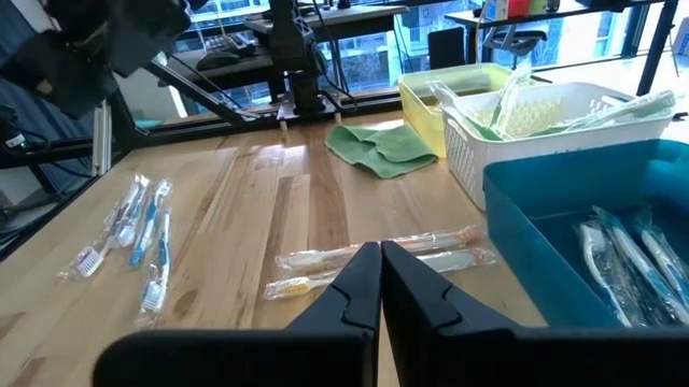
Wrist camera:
Question: what is distance of the spot at pixel (339, 209) to the camera
Tell me briefly.
Answer: It's 41.1 centimetres away.

Question: When you look at this photo, can you tell me which of the two, the spot at pixel (136, 86) or the spot at pixel (463, 298), is positioned farther away from the camera that took it? Tell me briefly.
Answer: The spot at pixel (136, 86) is farther.

Question: Estimate the distance from the camera to the spot at pixel (384, 70). Tell me briefly.
Answer: The camera is 365.1 centimetres from the spot at pixel (384, 70).

Question: Are the camera and the spot at pixel (607, 128) less than 15 centimetres apart?
Answer: No.

Question: Checking: how far is the spot at pixel (157, 113) from my camera right now? Tell me briefly.
Answer: Close to 325.1 centimetres.

Question: From where this photo was taken, how far away is the spot at pixel (318, 61)? Tell me briefly.
Answer: It's about 65.2 centimetres away.

Question: How far do you reckon the spot at pixel (607, 128) is from the spot at pixel (384, 70)? Tell me briefly.
Answer: Best guess: 355.8 centimetres.

Question: The spot at pixel (463, 298) is how far from the spot at pixel (157, 113)? Tell me briefly.
Answer: roughly 375.7 centimetres

